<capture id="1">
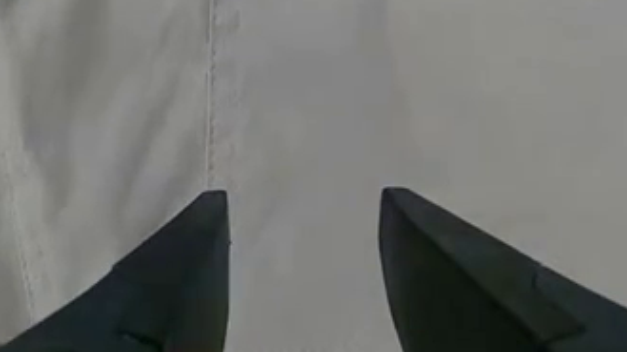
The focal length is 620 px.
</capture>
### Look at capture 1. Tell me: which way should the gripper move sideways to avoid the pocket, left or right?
Left

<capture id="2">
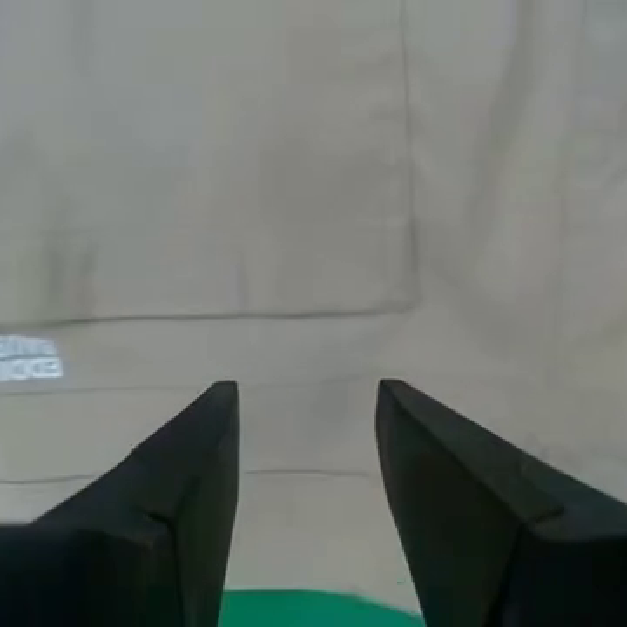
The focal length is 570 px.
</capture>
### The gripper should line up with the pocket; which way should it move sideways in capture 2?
Left

